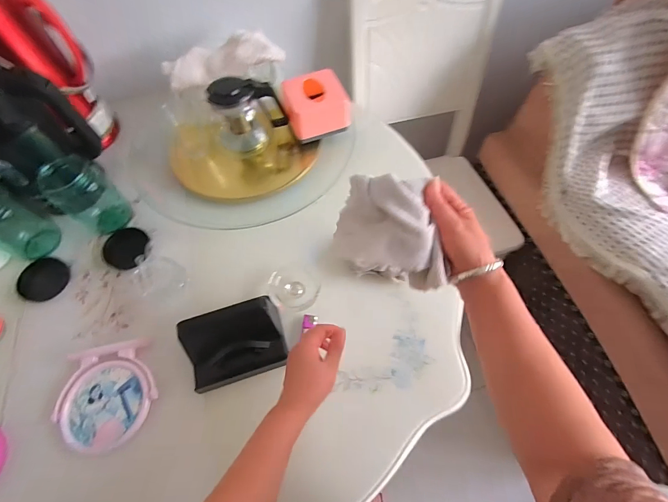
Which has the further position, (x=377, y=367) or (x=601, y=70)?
(x=601, y=70)

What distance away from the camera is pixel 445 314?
0.519 metres

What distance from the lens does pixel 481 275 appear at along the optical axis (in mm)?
320

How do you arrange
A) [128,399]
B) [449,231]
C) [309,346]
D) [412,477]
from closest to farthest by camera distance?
1. [449,231]
2. [309,346]
3. [128,399]
4. [412,477]

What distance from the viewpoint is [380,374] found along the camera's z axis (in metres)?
0.497

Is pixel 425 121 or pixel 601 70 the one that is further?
pixel 425 121

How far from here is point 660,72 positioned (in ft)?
2.361

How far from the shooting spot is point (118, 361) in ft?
1.655

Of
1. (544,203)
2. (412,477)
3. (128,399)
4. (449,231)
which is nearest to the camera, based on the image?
(449,231)

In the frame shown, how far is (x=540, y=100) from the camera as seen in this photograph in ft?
2.851

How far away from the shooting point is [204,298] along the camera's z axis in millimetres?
596

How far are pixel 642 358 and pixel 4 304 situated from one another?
130.2 cm

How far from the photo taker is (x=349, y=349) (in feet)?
1.690

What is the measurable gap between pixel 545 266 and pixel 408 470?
764 mm

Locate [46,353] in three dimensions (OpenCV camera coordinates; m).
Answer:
(-0.472, 0.167, 0.537)

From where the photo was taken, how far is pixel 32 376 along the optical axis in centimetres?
51.9

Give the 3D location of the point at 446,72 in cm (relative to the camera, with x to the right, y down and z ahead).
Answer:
(31.7, -50.1, 92.2)

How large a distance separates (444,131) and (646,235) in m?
0.623

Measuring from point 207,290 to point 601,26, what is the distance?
1.048 metres

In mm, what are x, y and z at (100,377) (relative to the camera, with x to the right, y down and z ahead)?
(-352, 191, 495)

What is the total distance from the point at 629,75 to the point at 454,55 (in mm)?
394

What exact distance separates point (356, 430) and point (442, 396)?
14.1cm

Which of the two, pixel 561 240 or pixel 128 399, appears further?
pixel 561 240
